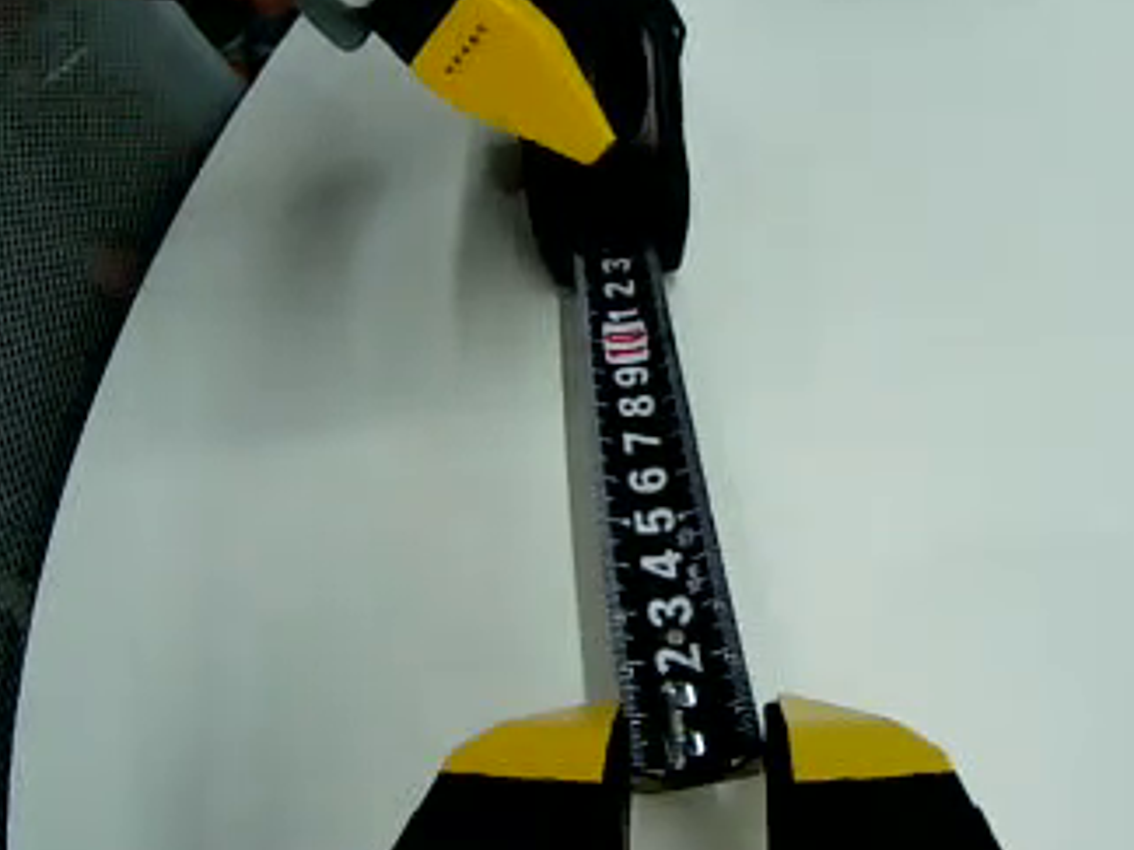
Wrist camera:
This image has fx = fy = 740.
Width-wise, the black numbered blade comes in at 2.1 centimeters.
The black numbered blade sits 12.8 centimeters from the camera.
